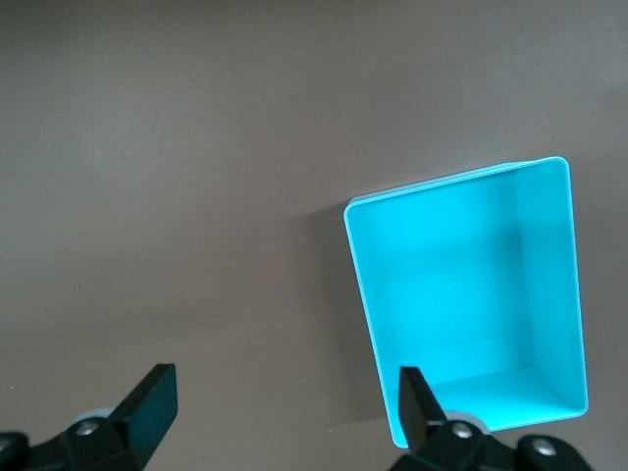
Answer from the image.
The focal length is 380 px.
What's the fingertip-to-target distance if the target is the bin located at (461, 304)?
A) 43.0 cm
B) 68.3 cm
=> A
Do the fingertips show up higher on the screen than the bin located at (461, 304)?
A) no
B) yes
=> A
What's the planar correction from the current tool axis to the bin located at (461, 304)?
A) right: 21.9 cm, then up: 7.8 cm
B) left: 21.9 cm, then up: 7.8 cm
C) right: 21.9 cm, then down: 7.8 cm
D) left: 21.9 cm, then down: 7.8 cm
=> C
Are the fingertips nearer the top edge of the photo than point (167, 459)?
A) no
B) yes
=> B
